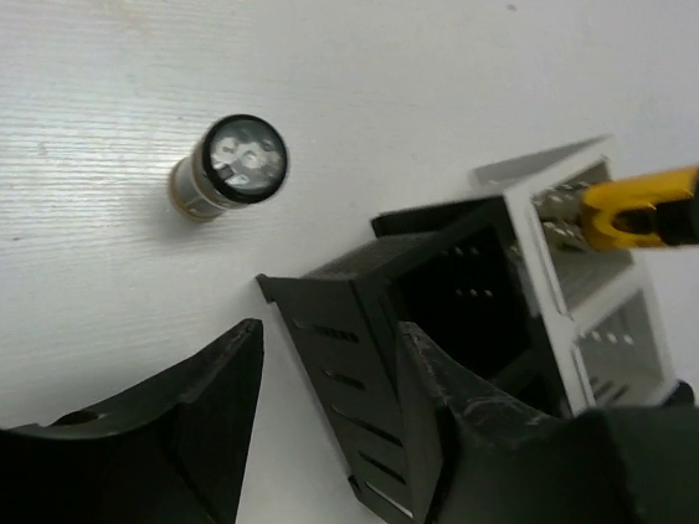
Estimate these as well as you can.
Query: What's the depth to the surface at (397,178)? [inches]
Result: 15.3 in
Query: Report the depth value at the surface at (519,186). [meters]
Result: 0.272 m
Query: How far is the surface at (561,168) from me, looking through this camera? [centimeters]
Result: 28.8 cm
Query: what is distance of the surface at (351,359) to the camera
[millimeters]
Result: 254 mm
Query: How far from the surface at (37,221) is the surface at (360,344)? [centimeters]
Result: 19.2 cm
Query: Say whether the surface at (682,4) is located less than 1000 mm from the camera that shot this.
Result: yes
